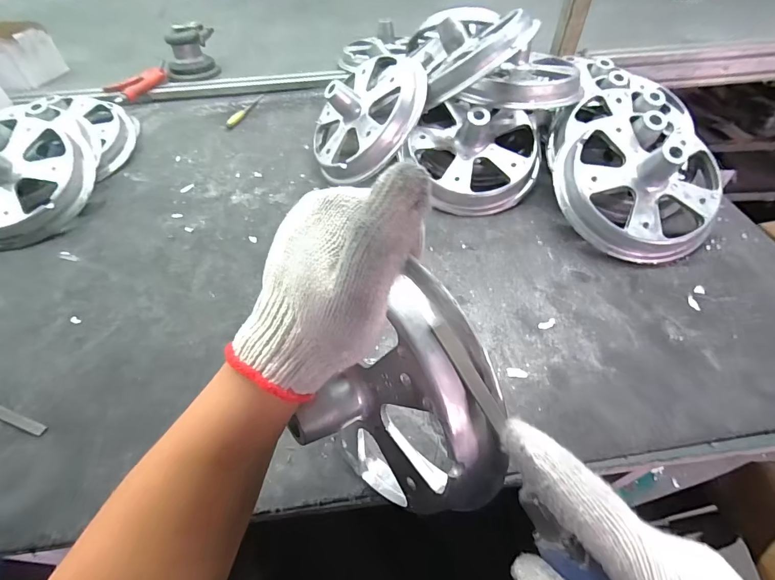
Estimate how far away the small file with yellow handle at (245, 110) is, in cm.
78.5
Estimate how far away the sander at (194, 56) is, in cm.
88.1
